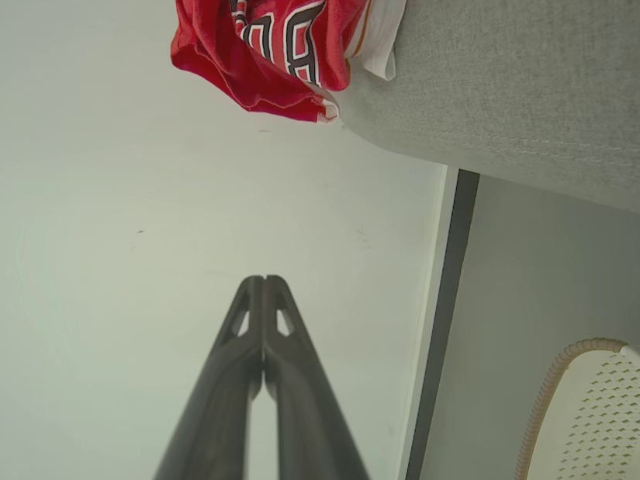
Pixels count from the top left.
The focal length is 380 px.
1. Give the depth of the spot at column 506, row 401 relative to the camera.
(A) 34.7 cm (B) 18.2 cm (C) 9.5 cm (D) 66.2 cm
D
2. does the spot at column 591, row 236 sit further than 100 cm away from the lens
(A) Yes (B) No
B
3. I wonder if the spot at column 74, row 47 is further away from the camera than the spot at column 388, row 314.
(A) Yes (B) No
B
